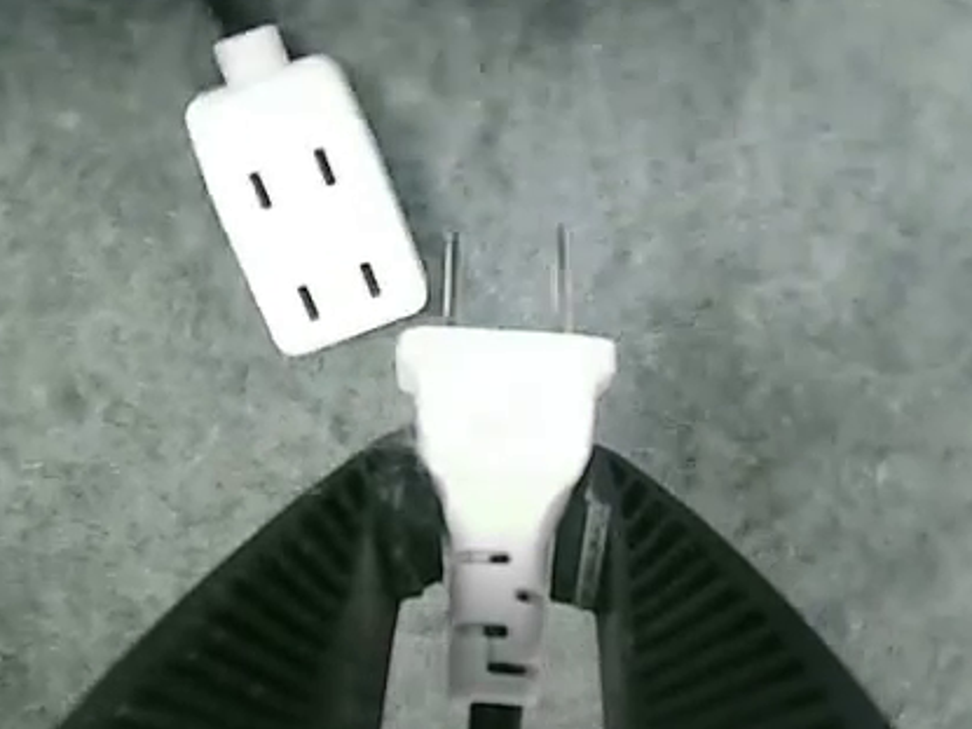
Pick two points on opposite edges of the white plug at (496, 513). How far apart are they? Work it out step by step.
Real span: about 4.3 cm
Edge pixels: (485, 705), (507, 328)
Apparent span = sqrt((507 - 485)^2 + (705 - 328)^2) = 378 px
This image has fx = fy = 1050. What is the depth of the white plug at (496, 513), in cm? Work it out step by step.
Depth = focal length * real span / apparent span = 1050 * 4.3 / 378 = 11.9 cm
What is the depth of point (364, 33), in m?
0.199
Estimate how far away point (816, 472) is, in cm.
24.4
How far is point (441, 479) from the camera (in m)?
0.117
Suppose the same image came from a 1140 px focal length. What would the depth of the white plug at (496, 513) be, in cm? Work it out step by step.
Depth = focal length * real span / apparent span = 1140 * 4.3 / 378 = 13.0 cm
